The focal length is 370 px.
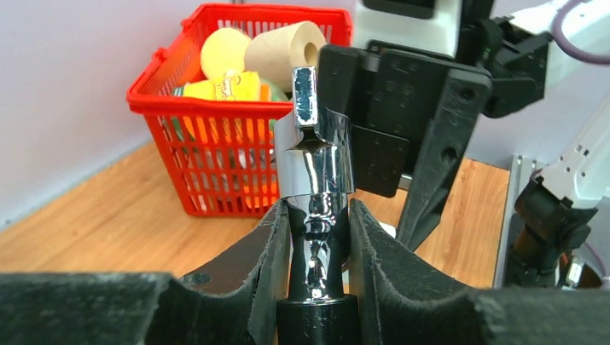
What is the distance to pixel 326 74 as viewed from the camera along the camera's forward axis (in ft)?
0.668

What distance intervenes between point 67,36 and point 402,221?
664mm

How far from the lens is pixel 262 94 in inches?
20.12

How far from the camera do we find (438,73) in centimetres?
19.3

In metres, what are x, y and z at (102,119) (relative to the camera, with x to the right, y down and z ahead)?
(-0.389, -0.102, 0.723)

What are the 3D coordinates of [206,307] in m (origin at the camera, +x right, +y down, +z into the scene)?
(-0.012, 0.016, 0.045)

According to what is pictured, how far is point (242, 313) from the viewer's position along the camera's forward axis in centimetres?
6.1

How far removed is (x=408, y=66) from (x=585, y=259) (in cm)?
57.7

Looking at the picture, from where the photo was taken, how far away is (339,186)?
0.126 m

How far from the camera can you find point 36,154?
636 millimetres

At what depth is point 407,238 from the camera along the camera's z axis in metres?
0.190

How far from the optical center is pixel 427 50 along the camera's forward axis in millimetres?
206

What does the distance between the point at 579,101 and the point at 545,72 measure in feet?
1.732

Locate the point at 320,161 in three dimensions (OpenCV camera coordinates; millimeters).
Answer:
(5, -4, 124)

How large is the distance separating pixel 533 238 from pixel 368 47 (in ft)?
1.493

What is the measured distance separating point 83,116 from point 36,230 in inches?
8.44

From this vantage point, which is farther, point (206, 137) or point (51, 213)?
point (51, 213)

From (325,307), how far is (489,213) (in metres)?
0.638

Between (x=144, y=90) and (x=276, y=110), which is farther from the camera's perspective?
(x=144, y=90)

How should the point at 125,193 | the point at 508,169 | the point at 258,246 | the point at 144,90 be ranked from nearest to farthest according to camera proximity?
1. the point at 258,246
2. the point at 144,90
3. the point at 125,193
4. the point at 508,169

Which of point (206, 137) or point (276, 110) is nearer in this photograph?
point (276, 110)

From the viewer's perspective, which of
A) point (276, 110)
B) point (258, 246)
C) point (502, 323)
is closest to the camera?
point (502, 323)

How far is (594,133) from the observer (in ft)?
1.373
